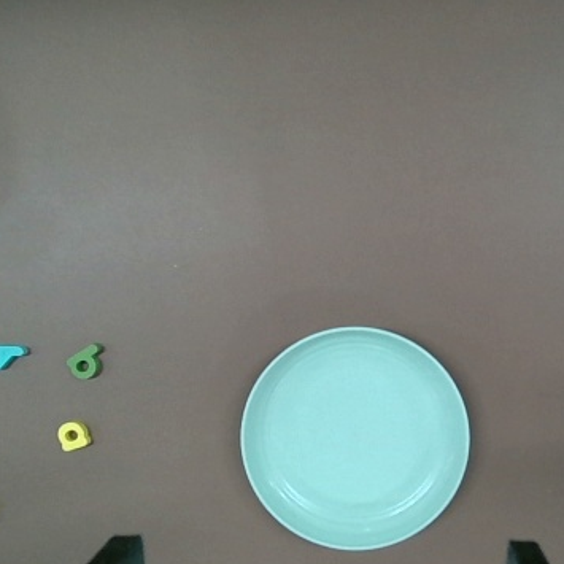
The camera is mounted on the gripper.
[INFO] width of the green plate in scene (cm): 20
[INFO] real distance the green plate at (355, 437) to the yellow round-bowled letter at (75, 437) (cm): 26
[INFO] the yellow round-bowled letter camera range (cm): 57
